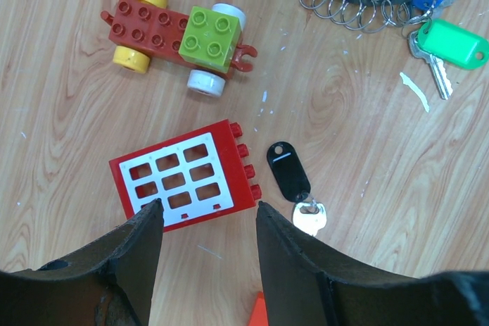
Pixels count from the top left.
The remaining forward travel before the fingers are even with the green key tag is 5 inches.
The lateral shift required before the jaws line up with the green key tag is 6 inches right.
